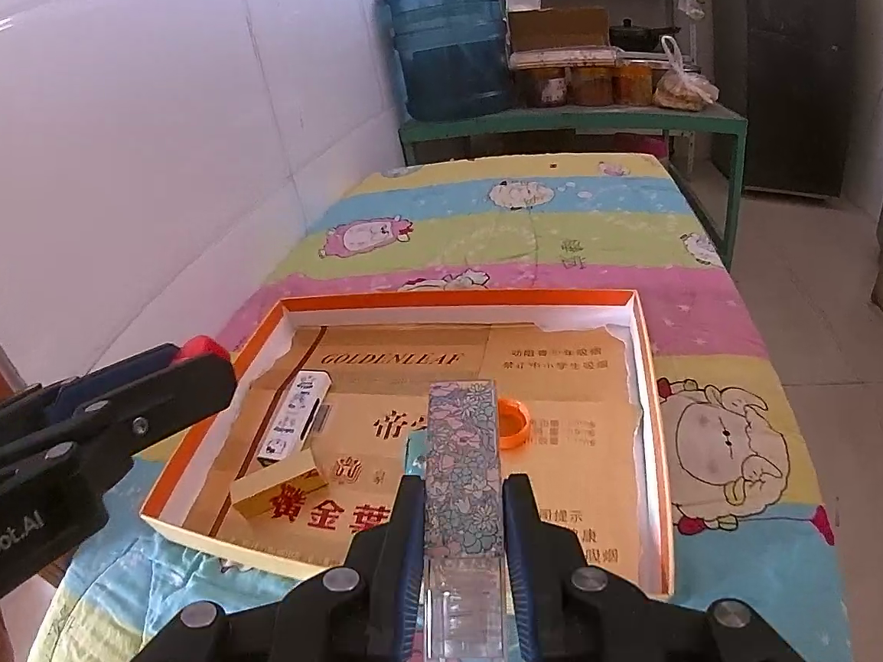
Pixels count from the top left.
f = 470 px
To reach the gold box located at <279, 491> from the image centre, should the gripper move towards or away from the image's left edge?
towards

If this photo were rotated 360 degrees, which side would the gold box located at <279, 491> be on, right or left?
left

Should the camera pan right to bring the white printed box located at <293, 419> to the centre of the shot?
no

